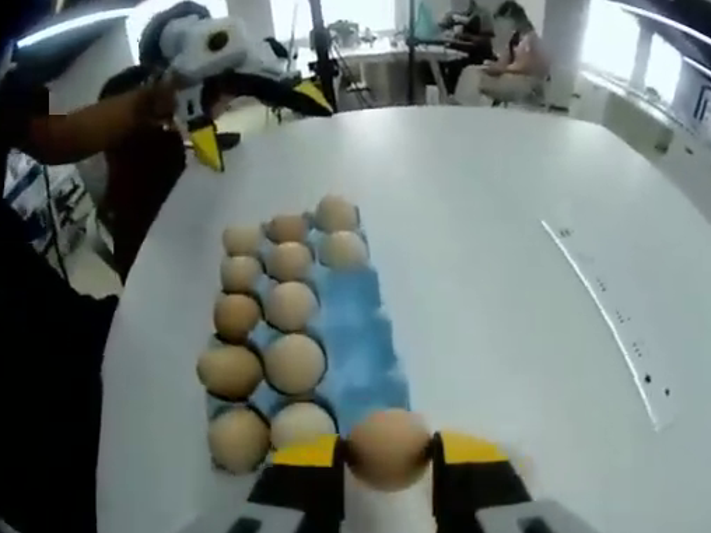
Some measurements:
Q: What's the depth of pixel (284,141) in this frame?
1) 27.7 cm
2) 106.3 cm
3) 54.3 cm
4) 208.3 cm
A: 3
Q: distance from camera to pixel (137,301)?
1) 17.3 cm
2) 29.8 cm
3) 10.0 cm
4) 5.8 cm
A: 2
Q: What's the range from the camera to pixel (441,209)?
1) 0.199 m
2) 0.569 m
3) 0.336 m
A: 3
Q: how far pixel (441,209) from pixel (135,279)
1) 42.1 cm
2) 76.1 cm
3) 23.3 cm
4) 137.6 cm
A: 1
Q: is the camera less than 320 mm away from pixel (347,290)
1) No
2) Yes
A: 2
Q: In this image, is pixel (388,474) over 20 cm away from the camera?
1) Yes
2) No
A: 2
